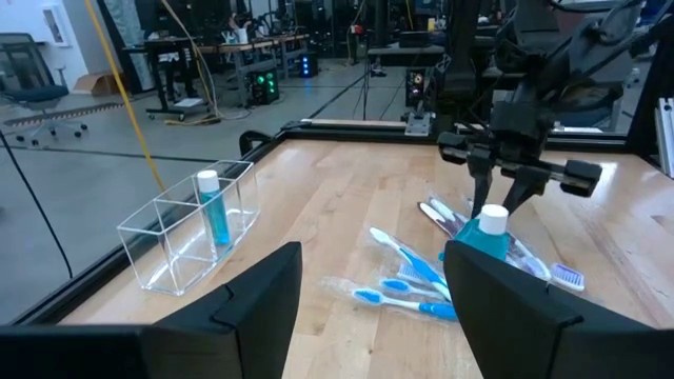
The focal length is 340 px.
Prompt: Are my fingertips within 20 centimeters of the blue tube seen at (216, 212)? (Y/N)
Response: N

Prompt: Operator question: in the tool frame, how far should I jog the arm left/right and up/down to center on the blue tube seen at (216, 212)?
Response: 16.0 centimeters to the left; 10.6 centimeters down

